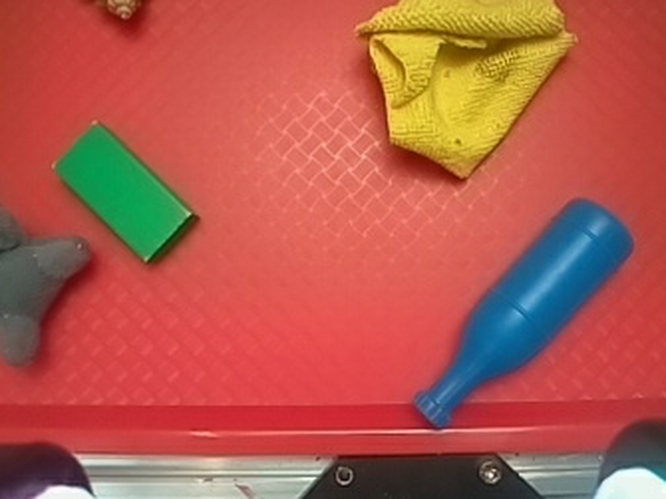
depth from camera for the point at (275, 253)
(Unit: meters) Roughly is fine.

0.30m

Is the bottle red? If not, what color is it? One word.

Blue

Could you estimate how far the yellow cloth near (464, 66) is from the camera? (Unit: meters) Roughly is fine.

0.28m

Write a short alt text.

Assorted colorful objects lie spread out on a red textured tray.

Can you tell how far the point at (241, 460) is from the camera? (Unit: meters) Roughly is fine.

0.29m

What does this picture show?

A red textured surface holds a green block, a crumpled yellow cloth, a blue bottle-shaped object, part of a grey soft-looking object and a bit of a shell-like item.

